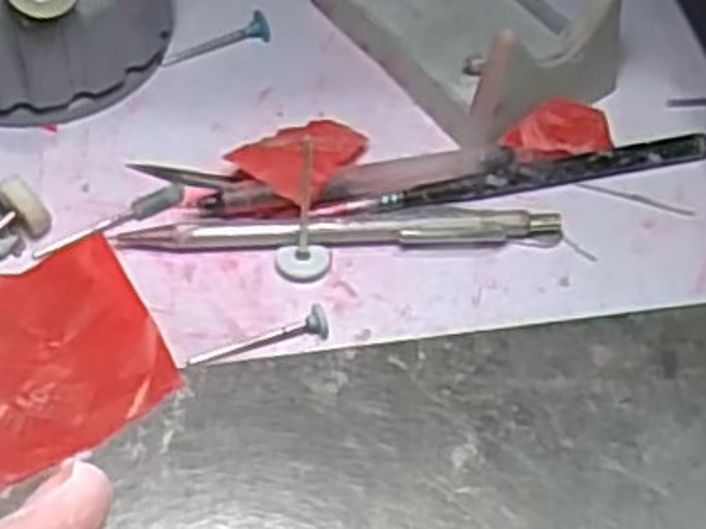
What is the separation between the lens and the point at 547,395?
312 millimetres

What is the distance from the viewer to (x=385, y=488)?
289 mm

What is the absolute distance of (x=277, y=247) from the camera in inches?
13.07

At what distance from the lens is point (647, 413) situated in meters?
0.311

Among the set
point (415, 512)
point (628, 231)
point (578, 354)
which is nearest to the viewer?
point (415, 512)

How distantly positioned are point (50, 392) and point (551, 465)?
0.468 feet

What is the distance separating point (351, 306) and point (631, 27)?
0.166 meters

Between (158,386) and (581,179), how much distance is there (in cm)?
15.8

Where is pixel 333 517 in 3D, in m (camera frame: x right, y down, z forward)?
(-0.005, 0.068, 0.283)

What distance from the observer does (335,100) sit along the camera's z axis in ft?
1.237

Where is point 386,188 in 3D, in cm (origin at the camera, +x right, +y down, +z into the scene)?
(1.1, -2.5, 34.8)

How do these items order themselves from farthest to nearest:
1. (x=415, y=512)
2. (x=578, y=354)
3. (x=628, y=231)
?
1. (x=628, y=231)
2. (x=578, y=354)
3. (x=415, y=512)

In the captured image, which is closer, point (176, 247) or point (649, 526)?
point (649, 526)

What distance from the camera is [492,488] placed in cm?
29.3

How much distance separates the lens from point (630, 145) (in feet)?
1.208

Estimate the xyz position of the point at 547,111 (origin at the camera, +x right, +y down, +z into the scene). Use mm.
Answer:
(65, -51, 365)

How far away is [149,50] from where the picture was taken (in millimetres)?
367

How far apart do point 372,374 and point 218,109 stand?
0.117 m

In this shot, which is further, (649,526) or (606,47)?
(606,47)

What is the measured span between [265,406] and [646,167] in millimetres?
156

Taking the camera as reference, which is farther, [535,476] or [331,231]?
[331,231]

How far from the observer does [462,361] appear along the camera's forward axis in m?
0.317

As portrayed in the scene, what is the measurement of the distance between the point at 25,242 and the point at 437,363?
134mm
